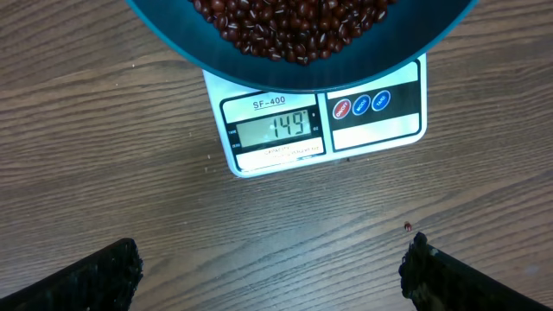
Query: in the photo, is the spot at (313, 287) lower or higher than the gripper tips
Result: lower
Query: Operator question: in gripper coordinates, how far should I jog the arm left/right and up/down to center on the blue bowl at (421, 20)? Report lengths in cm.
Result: 6.9 centimeters right and 7.2 centimeters up
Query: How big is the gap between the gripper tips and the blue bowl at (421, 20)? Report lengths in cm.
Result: 12.6 centimeters
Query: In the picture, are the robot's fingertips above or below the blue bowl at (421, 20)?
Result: below
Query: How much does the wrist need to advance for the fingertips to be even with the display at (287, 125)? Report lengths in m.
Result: 0.123 meters
